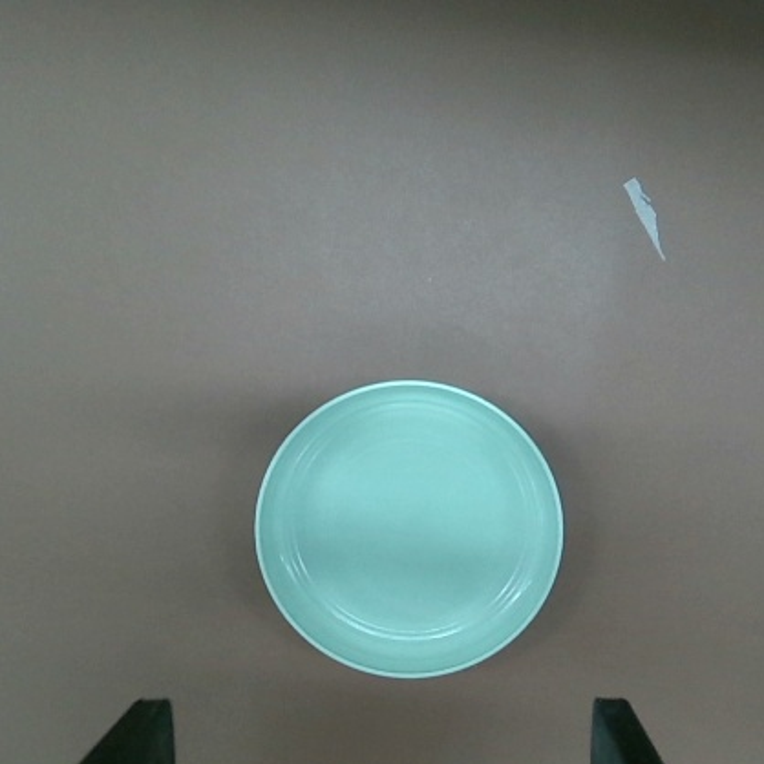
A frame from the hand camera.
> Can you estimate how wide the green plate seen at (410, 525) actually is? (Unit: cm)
roughly 19.8 cm
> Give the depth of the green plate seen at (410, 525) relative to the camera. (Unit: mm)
Around 478 mm.
